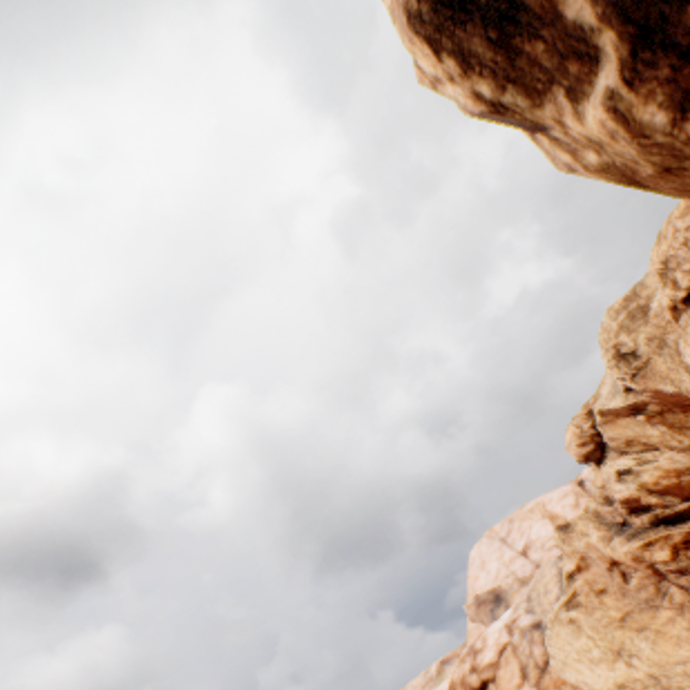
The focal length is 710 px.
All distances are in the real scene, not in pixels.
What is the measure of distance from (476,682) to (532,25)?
251ft

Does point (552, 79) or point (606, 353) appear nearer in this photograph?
point (552, 79)

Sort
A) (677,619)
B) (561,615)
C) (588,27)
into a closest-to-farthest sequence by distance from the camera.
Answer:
1. (588,27)
2. (677,619)
3. (561,615)

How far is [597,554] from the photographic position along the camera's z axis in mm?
50283

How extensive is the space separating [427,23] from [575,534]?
48.8 meters

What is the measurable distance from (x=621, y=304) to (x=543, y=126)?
1196 inches

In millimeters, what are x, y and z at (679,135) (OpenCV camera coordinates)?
(3217, -1998, 7445)

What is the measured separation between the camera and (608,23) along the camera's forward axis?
7.73 m

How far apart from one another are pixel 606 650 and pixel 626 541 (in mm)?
11926

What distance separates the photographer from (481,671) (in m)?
73.4

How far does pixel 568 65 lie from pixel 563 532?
5049 centimetres

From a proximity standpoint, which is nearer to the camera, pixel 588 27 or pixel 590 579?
pixel 588 27

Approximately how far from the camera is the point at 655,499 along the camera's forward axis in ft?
137

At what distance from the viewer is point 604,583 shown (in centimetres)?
5157

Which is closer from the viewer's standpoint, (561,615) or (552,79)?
(552,79)

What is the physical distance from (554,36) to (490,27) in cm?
78

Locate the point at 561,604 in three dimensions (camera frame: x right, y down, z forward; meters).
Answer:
(16.45, 20.22, 55.34)

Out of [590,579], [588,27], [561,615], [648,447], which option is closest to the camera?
[588,27]

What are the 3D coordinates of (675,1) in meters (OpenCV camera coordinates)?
(3.05, -3.17, 7.24)

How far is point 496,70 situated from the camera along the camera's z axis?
869cm

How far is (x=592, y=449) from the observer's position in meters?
45.8

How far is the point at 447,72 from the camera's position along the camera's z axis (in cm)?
915

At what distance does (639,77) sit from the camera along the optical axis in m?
7.56
